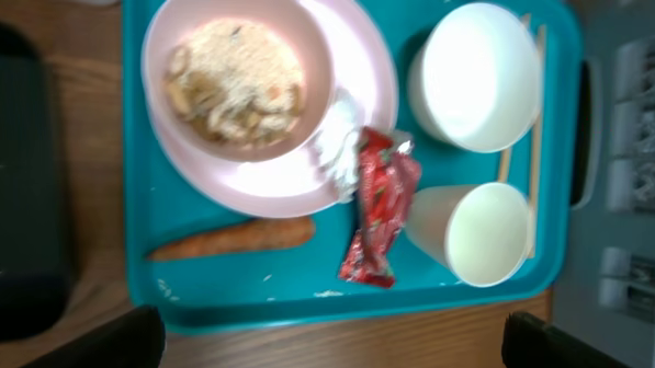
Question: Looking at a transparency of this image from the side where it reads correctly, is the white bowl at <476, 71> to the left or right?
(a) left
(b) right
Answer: b

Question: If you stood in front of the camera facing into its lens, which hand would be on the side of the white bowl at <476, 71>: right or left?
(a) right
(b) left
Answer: b

